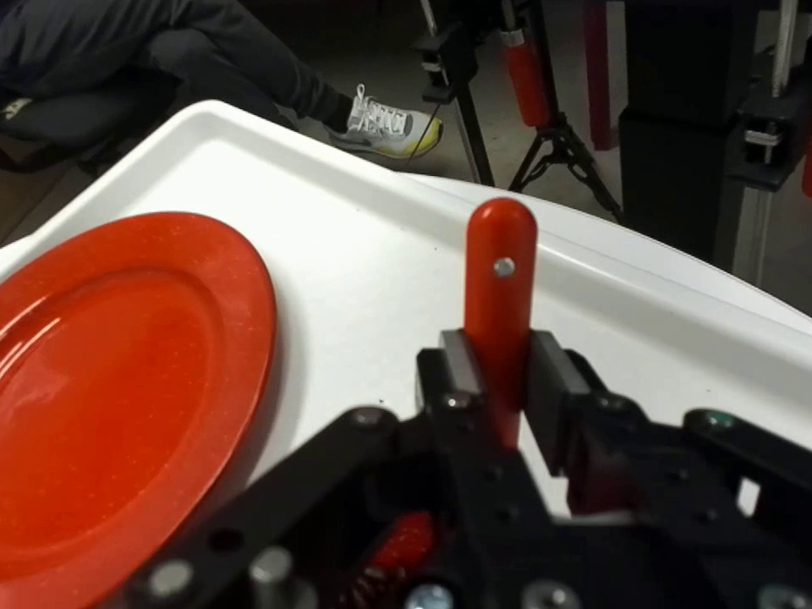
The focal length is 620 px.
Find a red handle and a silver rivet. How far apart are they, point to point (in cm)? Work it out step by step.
Red handle: pixel (502, 229), depth ~ 14.5 cm
Silver rivet: pixel (505, 265), depth ~ 14.9 cm
Offset across the image ~ 0.8 cm
Depth offset = 14.9 - 14.5 = 0.4 cm
Straight-line distance = sqrt(offset across the image**2 + depth offset**2) = sqrt(0.8**2 + 0.4**2) = 0.9 cm
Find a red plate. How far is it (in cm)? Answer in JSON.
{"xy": [69, 417], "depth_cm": 34.4}
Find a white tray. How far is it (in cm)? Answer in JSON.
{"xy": [355, 231], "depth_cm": 36.3}
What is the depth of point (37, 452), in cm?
33.7
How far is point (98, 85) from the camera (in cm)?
119.5
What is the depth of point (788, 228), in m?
1.126
